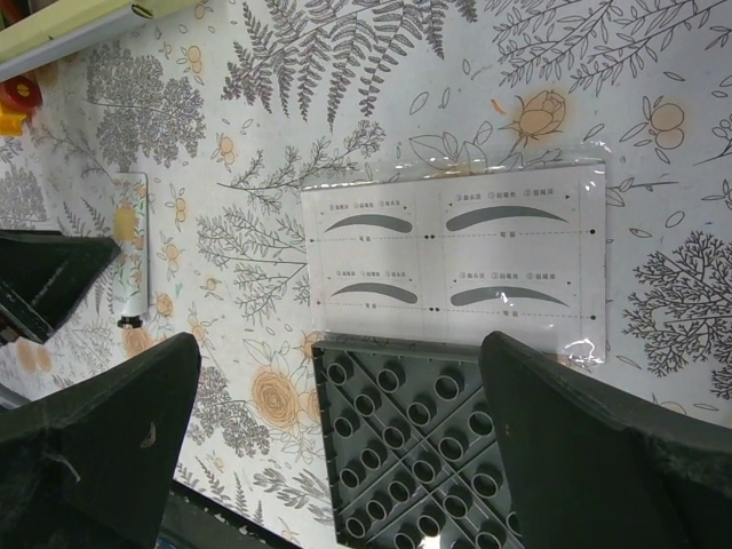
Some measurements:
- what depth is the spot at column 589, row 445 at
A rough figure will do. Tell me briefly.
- The camera is 8 centimetres from the spot at column 589, row 445.
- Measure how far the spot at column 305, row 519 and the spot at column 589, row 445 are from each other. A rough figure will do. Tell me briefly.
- About 29 centimetres.
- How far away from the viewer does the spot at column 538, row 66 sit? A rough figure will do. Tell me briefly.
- Its depth is about 20 centimetres.
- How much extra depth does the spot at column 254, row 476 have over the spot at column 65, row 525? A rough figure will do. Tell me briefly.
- That's about 27 centimetres.
